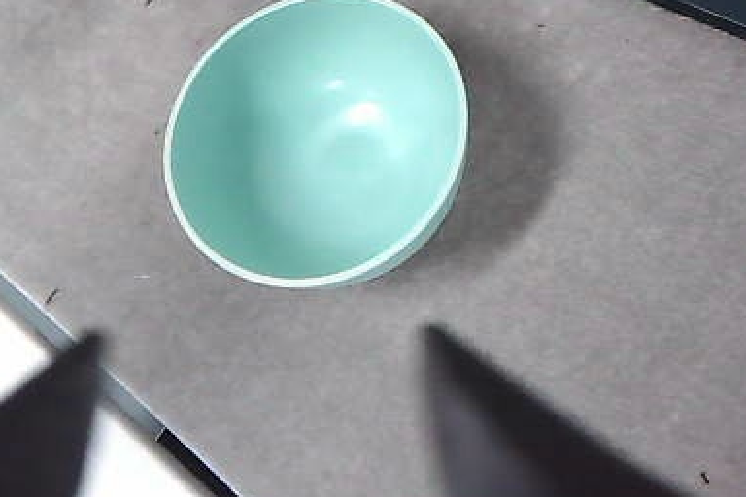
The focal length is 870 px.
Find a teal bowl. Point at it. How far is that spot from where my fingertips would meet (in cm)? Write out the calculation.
Where the fingertips would meet: at (265, 355), depth: about 12.3 cm
Teal bowl: at (317, 129), depth: about 37.5 cm
Ahead = object depth - fingertip depth = 37.5 - 12.3 = 25.2 cm
Right of the fingertips: about 2.4 cm
Down from the fingertips: about -3.6 cm
Total distance = sqrt(ahead^2 + right^2 + down^2) = sqrt(25.2^2 + 2.4^2 + (-3.6)^2) = 25.6 cm
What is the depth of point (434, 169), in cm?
34.4
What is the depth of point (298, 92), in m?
0.372
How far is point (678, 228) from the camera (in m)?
0.317
